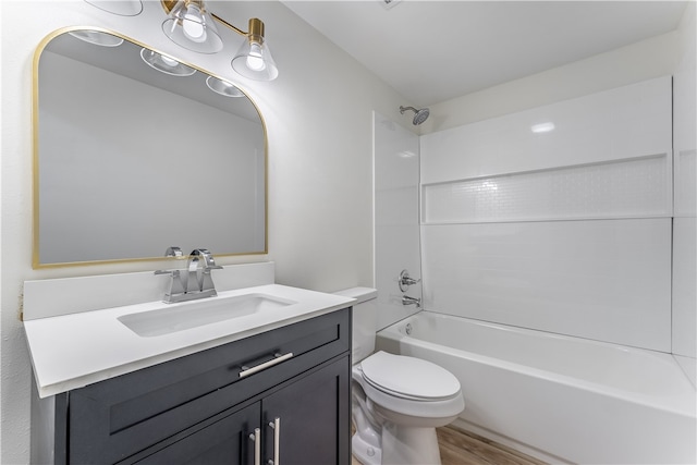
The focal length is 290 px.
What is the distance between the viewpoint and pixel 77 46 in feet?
2.87

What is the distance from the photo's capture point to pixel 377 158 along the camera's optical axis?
211 centimetres

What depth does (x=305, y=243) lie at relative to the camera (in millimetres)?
1570

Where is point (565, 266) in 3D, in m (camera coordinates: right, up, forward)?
(1.51, -0.23, 1.99)

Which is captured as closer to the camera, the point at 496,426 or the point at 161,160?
the point at 161,160

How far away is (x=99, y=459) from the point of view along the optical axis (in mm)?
510

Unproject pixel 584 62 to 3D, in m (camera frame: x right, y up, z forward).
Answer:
(1.62, 1.17, 1.96)

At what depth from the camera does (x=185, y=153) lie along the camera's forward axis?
44.2 inches

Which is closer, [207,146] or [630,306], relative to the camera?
[207,146]

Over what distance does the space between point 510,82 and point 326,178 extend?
174cm

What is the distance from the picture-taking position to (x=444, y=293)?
8.21ft

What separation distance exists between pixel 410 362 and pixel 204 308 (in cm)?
112

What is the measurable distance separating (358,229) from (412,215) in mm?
773

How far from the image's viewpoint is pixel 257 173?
1341mm

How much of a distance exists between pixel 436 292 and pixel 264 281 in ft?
5.68

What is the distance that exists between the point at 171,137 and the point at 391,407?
1466 millimetres

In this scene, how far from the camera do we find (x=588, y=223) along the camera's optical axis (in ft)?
6.28

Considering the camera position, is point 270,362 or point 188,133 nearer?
point 270,362

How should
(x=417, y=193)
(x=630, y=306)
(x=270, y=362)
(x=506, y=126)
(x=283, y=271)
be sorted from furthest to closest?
(x=417, y=193) → (x=506, y=126) → (x=630, y=306) → (x=283, y=271) → (x=270, y=362)

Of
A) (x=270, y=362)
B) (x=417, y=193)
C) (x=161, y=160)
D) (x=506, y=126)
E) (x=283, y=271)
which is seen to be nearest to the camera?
(x=270, y=362)

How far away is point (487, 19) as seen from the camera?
5.19 feet

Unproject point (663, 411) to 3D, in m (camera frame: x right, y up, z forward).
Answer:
(1.32, -0.75, 1.20)

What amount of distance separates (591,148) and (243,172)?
218 cm
